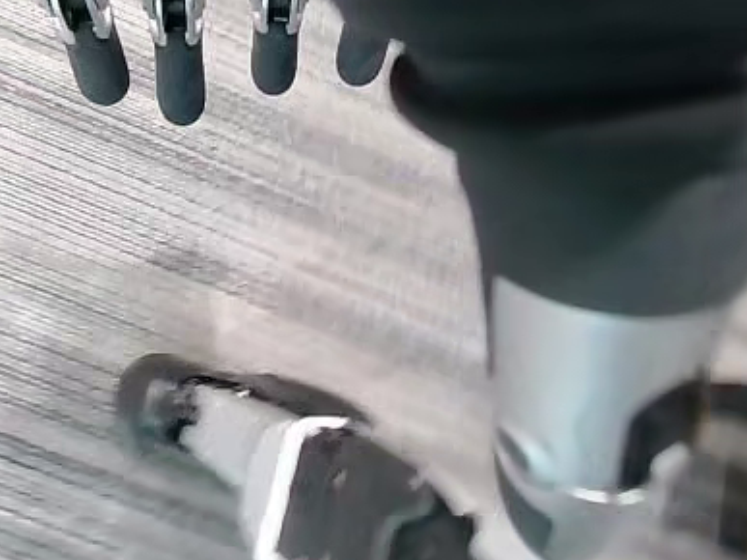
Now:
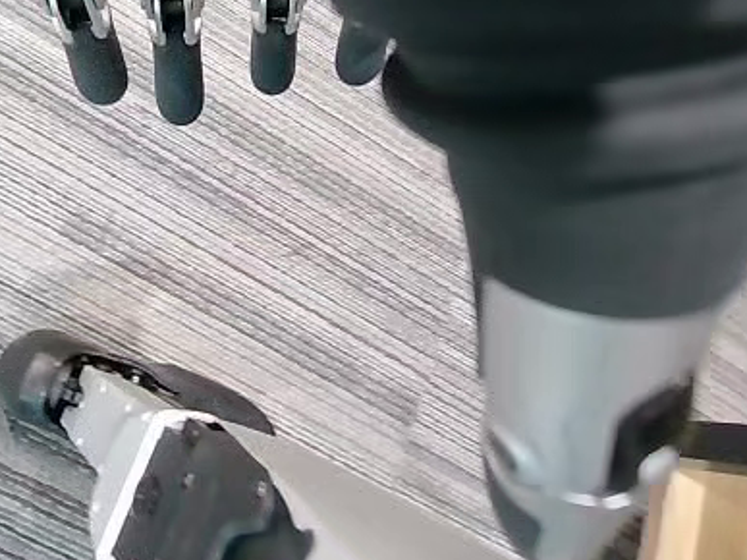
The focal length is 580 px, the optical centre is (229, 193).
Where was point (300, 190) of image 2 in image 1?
[372, 189]
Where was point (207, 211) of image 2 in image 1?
[285, 223]
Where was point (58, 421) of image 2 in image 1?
[178, 439]
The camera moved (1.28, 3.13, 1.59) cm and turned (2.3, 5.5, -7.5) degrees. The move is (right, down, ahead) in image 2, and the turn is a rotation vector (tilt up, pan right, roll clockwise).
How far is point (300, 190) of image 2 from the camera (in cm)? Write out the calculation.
Same point in image 1: (372, 189)
Lens distortion: small
Corrected for the turn = (372, 189) rotated by (-2.3, -5.5, 7.5) degrees = (312, 227)
Disparity in y = 227 - 190 = 37 px
Pixels from centre = 227 - 193 = 34 px
Depth = (focal length × move down - pixels from centre × move ahead) / disparity = (580 × 3.13 - 34 × 1.59) / 37 = (1815.4 - 54.06) / 37 = 1761.34 / 37 = 47.6 cm
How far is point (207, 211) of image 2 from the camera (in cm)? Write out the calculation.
Same point in image 1: (285, 223)
Lens distortion: small
Corrected for the turn = (285, 223) rotated by (-2.3, -5.5, 7.5) degrees = (223, 250)
Disparity in y = 250 - 211 = 39 px
Pixels from centre = 250 - 193 = 57 px
Depth = (focal length × move down - pixels from centre × move ahead) / disparity = (580 × 3.13 - 57 × 1.59) / 39 = (1815.4 - 90.63) / 39 = 1724.77 / 39 = 44.2 cm
